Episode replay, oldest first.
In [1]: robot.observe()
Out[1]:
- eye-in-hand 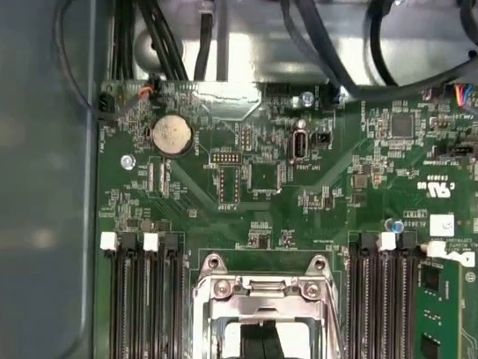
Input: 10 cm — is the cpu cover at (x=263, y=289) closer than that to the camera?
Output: no
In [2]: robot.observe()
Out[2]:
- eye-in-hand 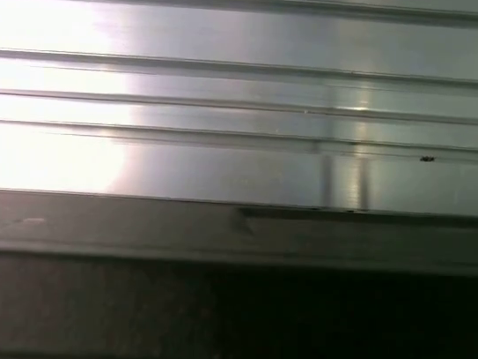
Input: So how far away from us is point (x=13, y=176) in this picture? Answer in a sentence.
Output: It's 20.7 cm away.
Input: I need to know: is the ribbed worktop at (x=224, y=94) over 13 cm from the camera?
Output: yes
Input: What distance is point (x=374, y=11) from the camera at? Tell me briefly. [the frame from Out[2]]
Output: About 20.7 cm.
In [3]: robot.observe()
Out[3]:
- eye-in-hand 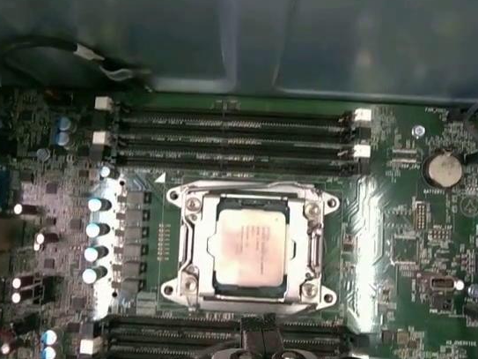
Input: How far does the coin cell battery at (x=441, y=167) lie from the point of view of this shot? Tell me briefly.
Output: 20.6 cm, roughly.
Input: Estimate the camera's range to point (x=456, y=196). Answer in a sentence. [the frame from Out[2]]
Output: It's about 21.5 cm away.
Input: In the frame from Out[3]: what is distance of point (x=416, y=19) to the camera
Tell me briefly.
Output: Maybe 13.2 cm.
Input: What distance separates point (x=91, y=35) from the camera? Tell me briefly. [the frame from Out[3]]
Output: Roughly 16.1 cm.
